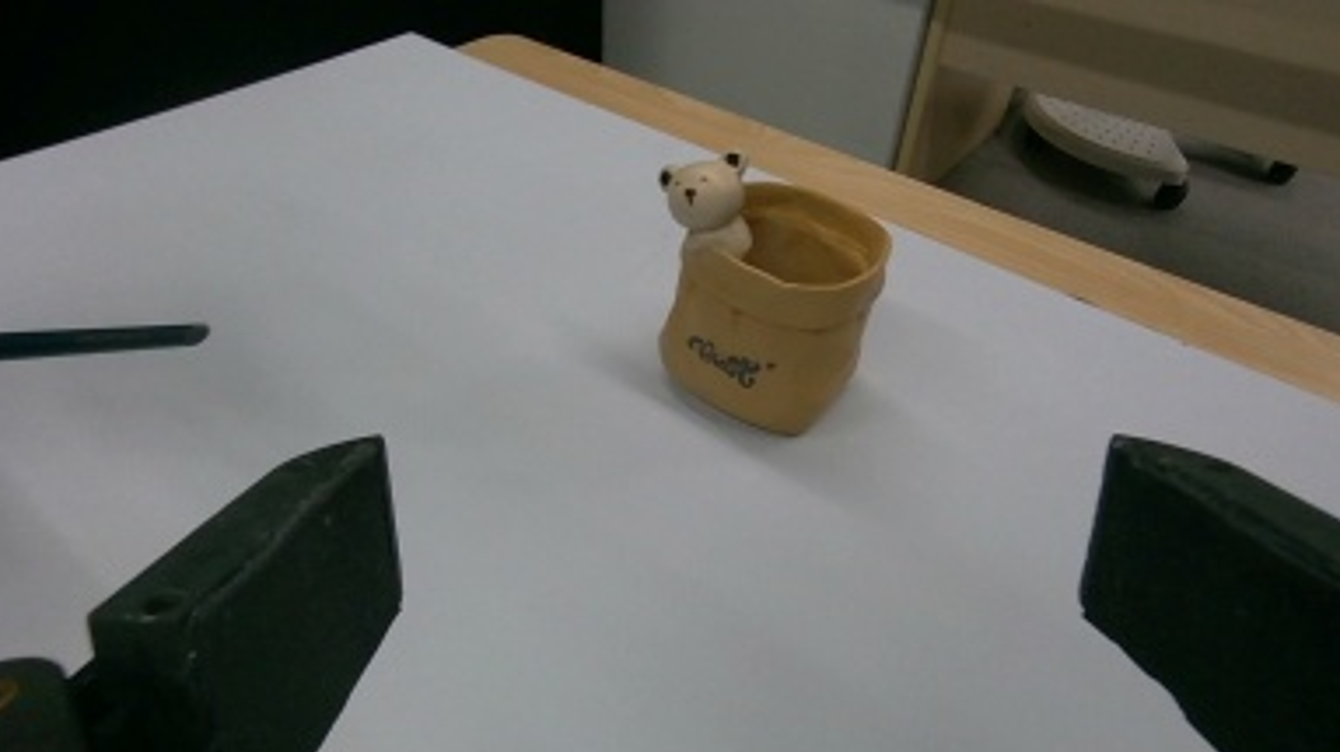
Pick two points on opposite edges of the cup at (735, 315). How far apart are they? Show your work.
True span ≈ 9.6 cm
Endpoints: (696, 396), (798, 185)
Span in the image = √((798 - 696)² + (396 - 185)²) = 234 px
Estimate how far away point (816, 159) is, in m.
0.53
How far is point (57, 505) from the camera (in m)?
0.28
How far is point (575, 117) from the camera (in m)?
0.53
